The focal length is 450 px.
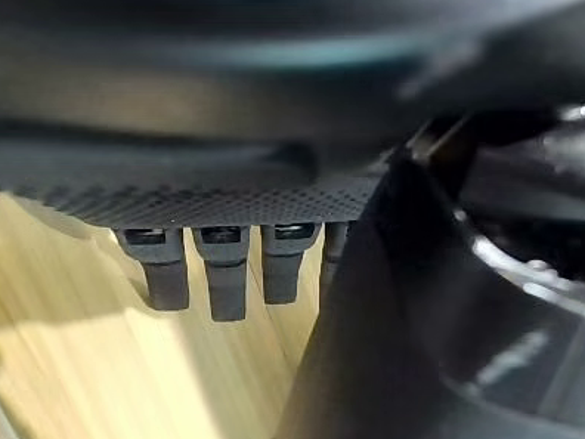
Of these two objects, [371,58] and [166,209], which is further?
[166,209]

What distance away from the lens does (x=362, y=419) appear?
0.061m

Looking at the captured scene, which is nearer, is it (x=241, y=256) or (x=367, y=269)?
(x=367, y=269)

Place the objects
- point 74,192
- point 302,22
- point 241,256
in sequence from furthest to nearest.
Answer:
point 241,256 → point 74,192 → point 302,22

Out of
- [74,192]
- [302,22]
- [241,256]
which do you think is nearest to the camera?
[302,22]

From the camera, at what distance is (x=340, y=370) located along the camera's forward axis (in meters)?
0.065

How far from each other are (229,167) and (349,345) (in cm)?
3.1

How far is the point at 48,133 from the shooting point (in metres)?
0.057

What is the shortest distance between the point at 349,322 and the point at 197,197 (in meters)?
0.035

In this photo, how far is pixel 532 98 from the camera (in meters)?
0.056

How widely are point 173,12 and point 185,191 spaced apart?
0.033m

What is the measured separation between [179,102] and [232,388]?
205mm

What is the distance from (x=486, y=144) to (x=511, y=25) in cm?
1.3

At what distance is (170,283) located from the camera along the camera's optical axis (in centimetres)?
14.1

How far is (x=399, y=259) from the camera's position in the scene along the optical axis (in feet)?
0.191

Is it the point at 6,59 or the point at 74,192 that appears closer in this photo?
the point at 6,59

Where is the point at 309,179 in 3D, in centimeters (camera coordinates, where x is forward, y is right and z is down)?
(7.1, 0.3, -0.6)

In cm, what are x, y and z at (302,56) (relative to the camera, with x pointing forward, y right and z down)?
(5.0, 0.1, -1.7)

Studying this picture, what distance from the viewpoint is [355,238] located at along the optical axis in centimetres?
6.8

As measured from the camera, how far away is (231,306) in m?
0.153

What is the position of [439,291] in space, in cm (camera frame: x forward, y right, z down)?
(5.4, 1.8, 0.9)

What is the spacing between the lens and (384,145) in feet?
0.207
